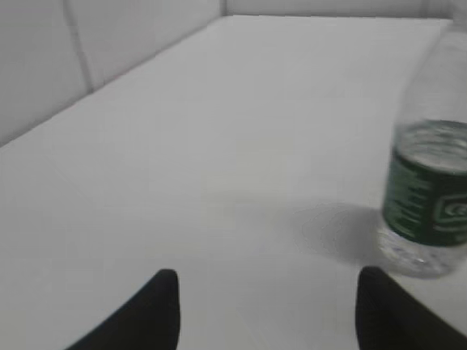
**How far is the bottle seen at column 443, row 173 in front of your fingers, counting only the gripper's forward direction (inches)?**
Approximately 3.5 in

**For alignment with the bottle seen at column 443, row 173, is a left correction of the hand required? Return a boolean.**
False

